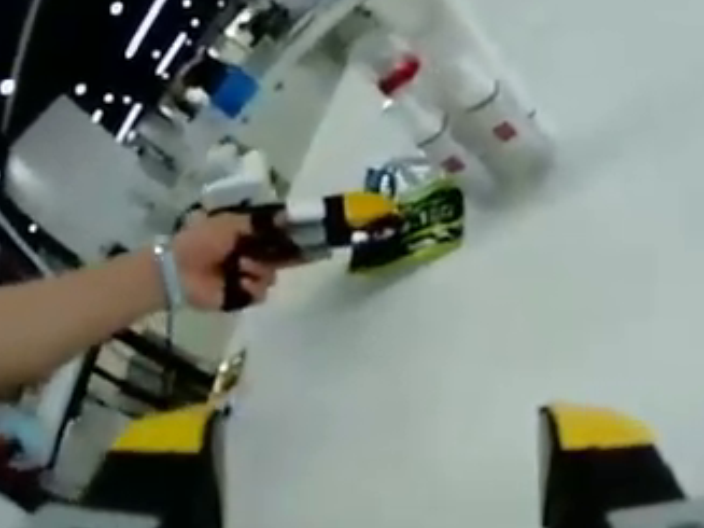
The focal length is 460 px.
**Going by depth from the camera, is point (399, 408) the nearer one relative to the green-banded packet at (423, 225)?**
yep

**Measure point (420, 326) to the green-banded packet at (423, 225), straight line. (in cm) Reply in plain English.**
Just about 9.8cm.

**What's the z-distance of point (205, 233) from the camera (cm)? Reply in plain English.**
It's roughly 37.6cm from the lens.

